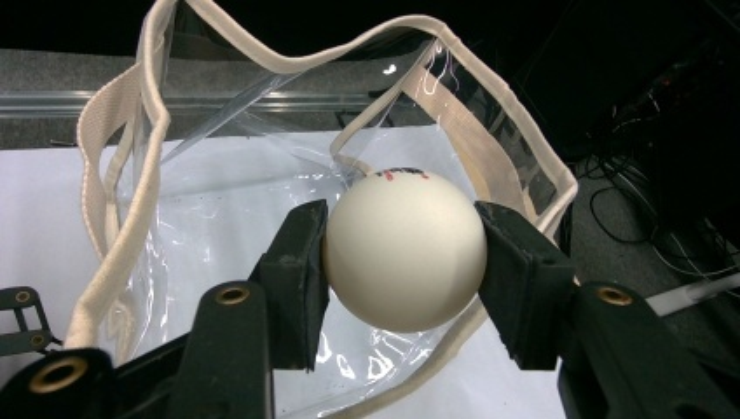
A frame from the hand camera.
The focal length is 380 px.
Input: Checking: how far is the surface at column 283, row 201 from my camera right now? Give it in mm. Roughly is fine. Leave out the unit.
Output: 368
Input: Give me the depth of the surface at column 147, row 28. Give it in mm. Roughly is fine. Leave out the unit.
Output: 161
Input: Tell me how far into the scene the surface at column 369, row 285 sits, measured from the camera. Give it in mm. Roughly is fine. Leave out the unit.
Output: 79
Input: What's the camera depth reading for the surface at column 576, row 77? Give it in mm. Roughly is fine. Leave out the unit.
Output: 1274
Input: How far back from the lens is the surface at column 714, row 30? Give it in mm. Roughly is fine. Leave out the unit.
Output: 789
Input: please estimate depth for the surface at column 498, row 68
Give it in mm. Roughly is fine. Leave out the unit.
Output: 1353
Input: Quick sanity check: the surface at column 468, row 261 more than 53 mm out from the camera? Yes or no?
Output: yes
